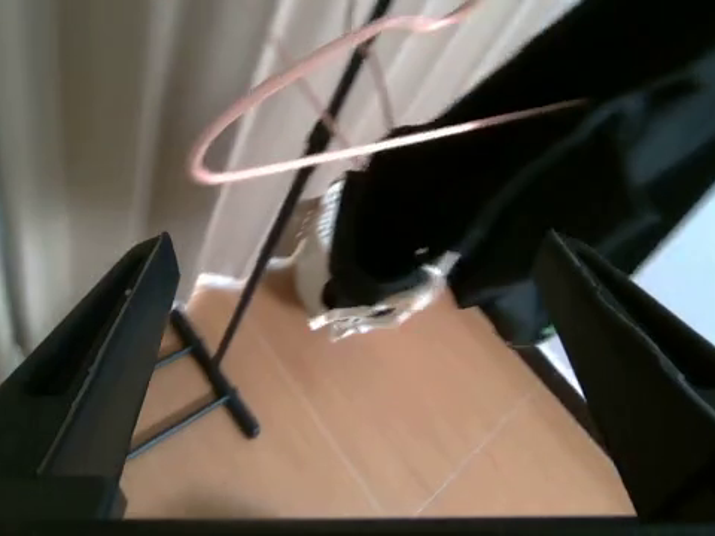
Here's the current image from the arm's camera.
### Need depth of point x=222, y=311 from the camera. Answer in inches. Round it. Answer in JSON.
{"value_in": 53}

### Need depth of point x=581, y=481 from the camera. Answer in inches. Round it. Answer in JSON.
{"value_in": 59}

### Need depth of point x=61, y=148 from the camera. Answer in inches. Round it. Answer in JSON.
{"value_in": 27}

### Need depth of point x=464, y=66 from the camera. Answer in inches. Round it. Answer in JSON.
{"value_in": 49}

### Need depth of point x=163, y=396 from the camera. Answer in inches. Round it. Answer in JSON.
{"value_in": 45}

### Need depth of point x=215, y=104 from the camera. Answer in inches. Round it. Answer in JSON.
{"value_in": 32}

